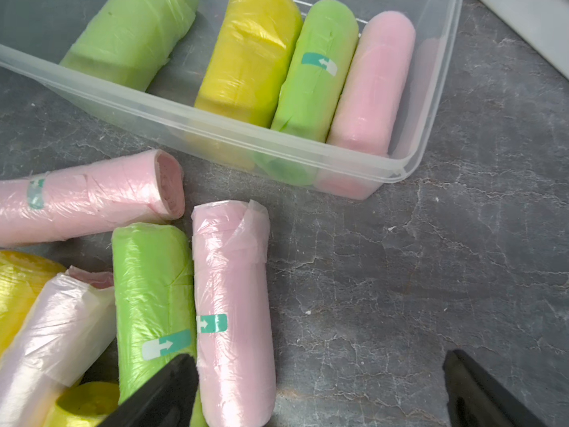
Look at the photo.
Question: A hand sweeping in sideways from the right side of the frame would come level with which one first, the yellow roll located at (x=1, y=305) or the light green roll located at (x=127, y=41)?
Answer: The light green roll.

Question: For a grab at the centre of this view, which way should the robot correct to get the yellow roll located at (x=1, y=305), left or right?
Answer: Left.

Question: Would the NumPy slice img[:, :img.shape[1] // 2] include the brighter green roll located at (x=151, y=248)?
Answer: Yes.

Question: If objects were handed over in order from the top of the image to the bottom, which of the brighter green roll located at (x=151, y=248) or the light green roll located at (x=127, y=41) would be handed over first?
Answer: The light green roll.

